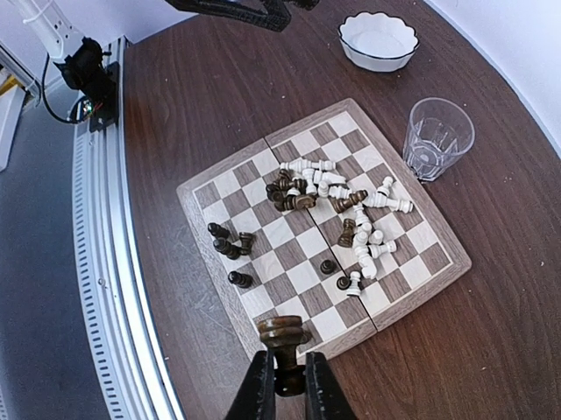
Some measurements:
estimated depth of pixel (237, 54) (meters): 0.51
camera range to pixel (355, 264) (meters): 0.33
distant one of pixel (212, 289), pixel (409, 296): pixel (212, 289)
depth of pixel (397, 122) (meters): 0.41
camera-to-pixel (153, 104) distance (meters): 0.50
